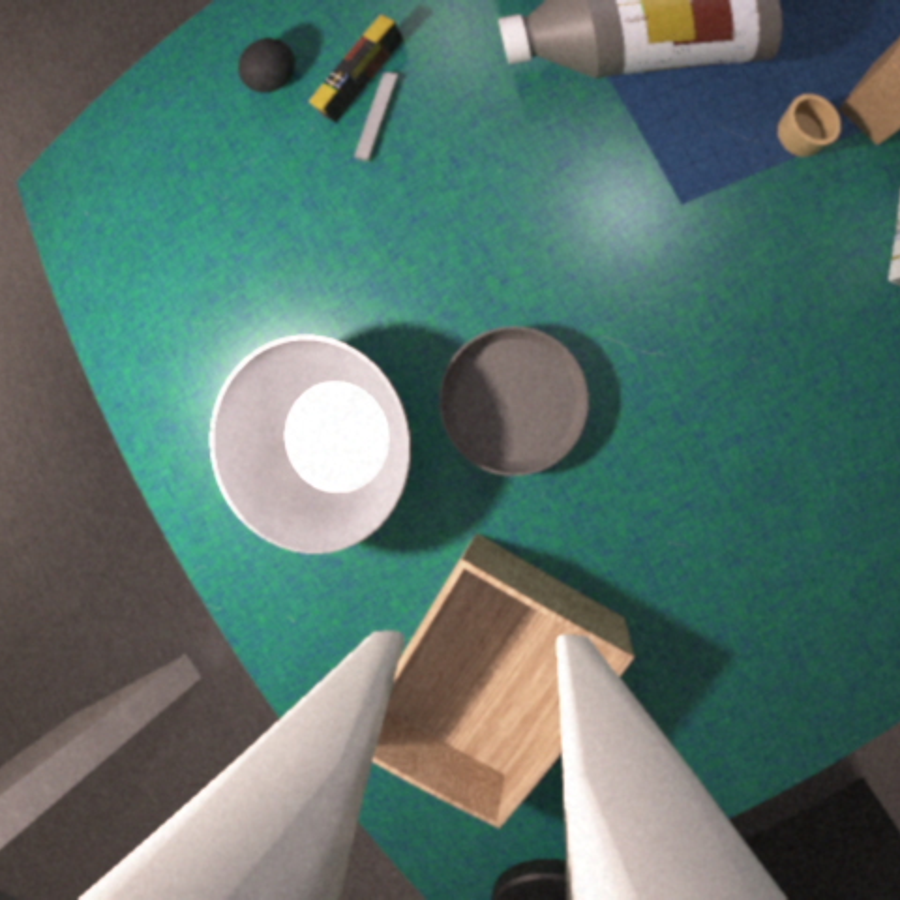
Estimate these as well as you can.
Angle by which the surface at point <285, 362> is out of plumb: 26 degrees
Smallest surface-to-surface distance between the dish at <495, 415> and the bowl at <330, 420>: 22 mm
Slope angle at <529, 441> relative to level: 0 degrees
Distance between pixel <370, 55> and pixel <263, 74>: 71 mm
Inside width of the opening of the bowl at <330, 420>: 119 mm
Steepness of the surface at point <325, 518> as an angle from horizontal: 58 degrees
